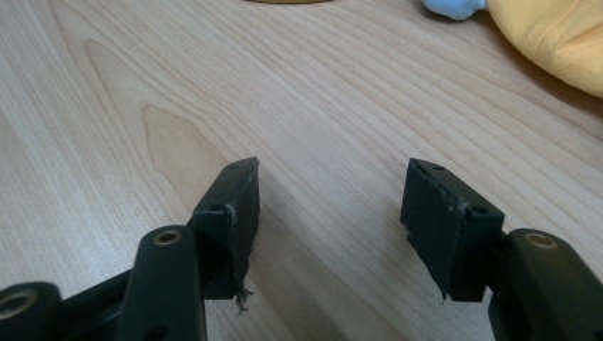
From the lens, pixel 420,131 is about 12.7 centimeters away.
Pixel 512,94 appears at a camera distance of 13.7 centimeters.
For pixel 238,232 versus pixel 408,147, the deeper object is pixel 408,147.
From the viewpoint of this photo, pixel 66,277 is 10.0 centimeters away.
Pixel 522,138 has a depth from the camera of 12.6 centimeters.
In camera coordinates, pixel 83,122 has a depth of 13.1 centimeters.
